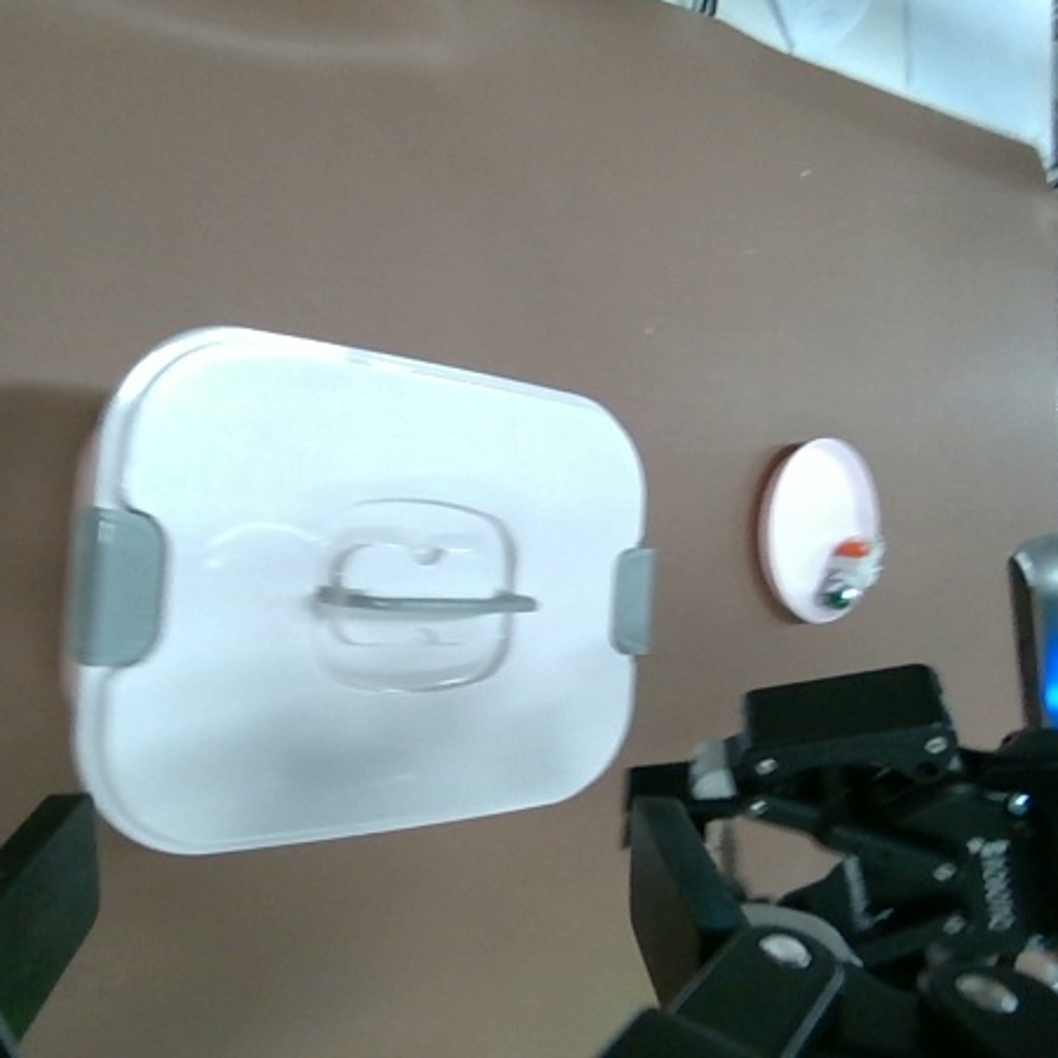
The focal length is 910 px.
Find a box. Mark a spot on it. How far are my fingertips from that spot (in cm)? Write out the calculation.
Where the fingertips would meet: pixel (363, 848), depth ≈ 16.4 cm
Box: pixel (249, 470), depth ≈ 40.9 cm
Ahead = object depth - fingertip depth = 40.9 - 16.4 = 24.5 cm
Right of the fingertips ≈ -6.6 cm
Down from the fingertips ≈ -7.8 cm
Distance = √(ahead² + right² + down²) = √(24.5² + (-6.6)² + (-7.8)²) = 26.5 cm
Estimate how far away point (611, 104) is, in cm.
74.2
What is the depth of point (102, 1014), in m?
0.523
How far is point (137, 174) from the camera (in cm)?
52.8
